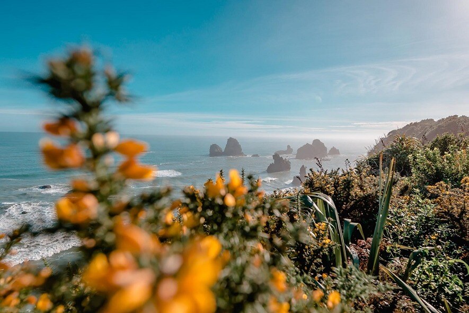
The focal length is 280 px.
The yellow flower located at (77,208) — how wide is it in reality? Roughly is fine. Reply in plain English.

Maybe 2 centimeters.

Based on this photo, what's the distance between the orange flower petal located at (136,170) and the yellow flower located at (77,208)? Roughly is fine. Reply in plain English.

Close to 3 centimeters.

